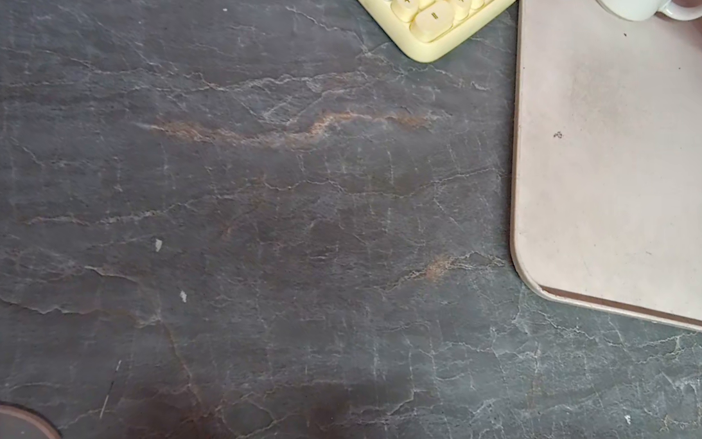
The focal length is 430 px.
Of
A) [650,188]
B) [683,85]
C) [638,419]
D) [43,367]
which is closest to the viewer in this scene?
[43,367]

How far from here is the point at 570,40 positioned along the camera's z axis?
0.36 meters

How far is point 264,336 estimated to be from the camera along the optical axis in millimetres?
244

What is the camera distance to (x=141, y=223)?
0.840ft

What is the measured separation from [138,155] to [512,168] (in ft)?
0.77

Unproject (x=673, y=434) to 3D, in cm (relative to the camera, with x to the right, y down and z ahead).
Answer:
(22.5, 14.0, 25.6)

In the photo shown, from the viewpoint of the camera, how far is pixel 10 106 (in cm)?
26.8

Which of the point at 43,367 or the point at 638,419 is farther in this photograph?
the point at 638,419

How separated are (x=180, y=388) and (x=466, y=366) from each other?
15.6 cm

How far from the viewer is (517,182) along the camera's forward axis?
0.29 m

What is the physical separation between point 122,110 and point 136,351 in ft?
0.41

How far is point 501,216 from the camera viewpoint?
29.3 cm

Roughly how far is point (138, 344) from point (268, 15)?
8.17 inches

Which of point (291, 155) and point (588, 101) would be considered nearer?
point (291, 155)

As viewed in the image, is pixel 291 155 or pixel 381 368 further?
pixel 291 155

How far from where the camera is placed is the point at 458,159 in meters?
0.30

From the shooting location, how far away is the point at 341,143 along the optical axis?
29.3 centimetres

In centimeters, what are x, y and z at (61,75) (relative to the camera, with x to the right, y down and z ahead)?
(-15.2, -7.0, 27.8)

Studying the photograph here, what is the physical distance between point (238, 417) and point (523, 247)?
0.20 meters

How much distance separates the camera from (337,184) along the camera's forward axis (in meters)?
0.28

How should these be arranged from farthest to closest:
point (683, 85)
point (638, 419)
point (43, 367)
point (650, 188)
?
point (683, 85)
point (650, 188)
point (638, 419)
point (43, 367)

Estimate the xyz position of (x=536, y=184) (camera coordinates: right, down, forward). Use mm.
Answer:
(137, -24, 304)

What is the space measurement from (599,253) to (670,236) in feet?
0.25
